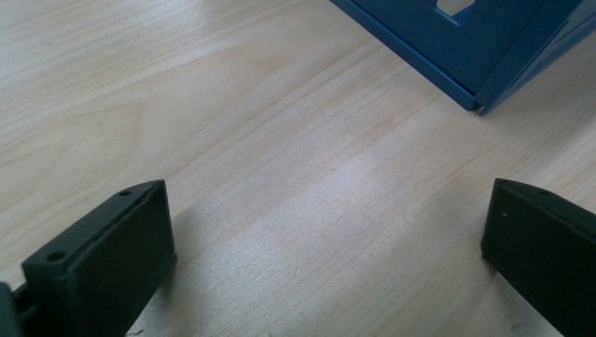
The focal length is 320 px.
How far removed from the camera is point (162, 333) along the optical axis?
90 millimetres

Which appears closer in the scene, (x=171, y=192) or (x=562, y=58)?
(x=171, y=192)

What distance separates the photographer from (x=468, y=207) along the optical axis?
0.107m

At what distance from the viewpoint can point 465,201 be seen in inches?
4.27

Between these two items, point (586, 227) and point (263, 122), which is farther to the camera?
point (263, 122)

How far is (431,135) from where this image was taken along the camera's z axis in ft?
0.391

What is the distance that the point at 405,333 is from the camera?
0.296 ft

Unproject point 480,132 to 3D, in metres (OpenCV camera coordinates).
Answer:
(0.068, -0.013, 0.120)

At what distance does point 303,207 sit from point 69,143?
0.090 metres

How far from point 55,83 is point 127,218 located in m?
0.100

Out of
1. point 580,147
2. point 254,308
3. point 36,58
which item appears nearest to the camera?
point 254,308

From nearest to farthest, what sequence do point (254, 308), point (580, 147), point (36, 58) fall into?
point (254, 308), point (580, 147), point (36, 58)

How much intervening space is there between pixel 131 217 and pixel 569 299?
91 millimetres

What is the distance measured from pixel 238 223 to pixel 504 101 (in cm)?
11.2

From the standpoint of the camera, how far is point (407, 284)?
0.096 m

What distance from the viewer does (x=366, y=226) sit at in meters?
0.104

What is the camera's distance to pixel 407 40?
0.435 feet

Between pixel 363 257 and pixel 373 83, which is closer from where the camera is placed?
pixel 363 257

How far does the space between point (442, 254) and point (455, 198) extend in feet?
0.067

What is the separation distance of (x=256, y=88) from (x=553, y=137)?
0.114 m

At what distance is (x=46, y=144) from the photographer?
0.118m

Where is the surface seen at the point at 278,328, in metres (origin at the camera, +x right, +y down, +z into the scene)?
(-0.005, 0.045, 0.091)

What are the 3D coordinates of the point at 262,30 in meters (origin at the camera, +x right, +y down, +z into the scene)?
(-0.016, -0.062, 0.145)
